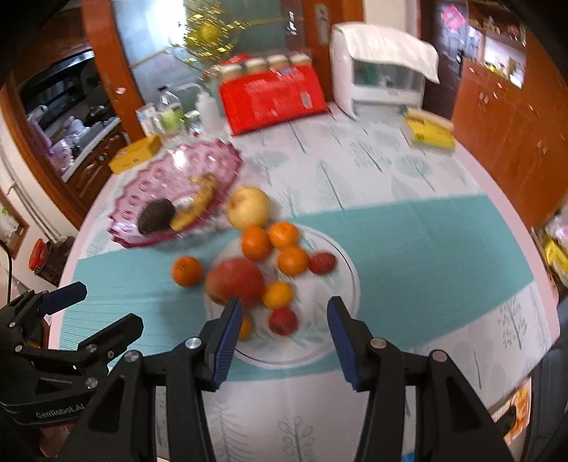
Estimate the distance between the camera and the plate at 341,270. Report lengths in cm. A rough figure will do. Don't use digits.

Twenty-eight centimetres

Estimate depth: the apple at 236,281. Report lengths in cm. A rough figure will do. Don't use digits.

Twenty-two centimetres

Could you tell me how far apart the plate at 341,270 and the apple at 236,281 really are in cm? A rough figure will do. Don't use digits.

Fourteen centimetres

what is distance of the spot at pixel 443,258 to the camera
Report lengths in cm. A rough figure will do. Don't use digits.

Twenty-seven centimetres

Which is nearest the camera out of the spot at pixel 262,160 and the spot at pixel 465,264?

The spot at pixel 465,264

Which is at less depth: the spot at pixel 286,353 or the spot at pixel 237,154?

The spot at pixel 286,353

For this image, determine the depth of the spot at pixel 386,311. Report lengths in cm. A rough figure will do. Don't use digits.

Twenty-four centimetres

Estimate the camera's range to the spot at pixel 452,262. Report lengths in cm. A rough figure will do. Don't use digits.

Twenty-six centimetres

